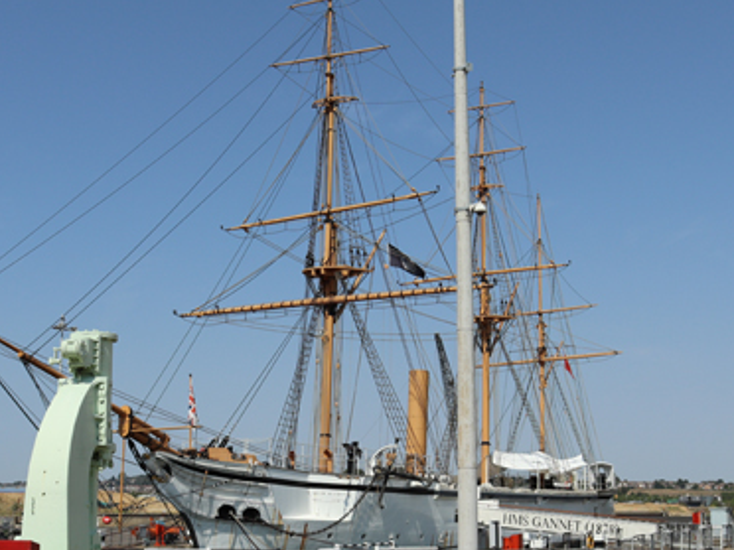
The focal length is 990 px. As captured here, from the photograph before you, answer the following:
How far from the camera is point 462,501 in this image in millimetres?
16052

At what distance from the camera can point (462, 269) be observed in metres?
17.0

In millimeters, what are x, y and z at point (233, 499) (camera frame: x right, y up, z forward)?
(-3771, -6371, 27939)

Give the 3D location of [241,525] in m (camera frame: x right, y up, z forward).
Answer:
(-3.53, -7.07, 27.83)

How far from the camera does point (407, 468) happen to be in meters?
35.0

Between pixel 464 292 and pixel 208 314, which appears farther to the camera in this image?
pixel 208 314

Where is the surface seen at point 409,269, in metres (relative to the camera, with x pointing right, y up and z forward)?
(1.66, 0.22, 38.70)

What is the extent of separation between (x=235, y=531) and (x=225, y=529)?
285mm

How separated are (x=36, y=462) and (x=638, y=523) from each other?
21623 mm

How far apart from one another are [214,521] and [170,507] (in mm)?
3974

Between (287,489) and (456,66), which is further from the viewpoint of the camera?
(287,489)

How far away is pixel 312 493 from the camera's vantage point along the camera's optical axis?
95.3 feet

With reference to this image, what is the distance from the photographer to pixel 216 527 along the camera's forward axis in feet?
91.5

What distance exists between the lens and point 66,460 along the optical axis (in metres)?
14.1

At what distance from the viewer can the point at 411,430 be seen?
38.8 metres

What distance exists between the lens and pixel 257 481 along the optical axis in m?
28.2

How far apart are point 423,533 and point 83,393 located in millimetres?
19265

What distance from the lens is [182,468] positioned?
90.1 ft

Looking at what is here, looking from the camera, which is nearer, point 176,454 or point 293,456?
point 176,454

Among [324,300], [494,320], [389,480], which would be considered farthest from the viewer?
[494,320]

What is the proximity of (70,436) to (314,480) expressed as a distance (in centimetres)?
1552

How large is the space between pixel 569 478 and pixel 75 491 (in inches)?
1735

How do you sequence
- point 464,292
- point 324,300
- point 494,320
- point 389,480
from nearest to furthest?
point 464,292 < point 389,480 < point 324,300 < point 494,320
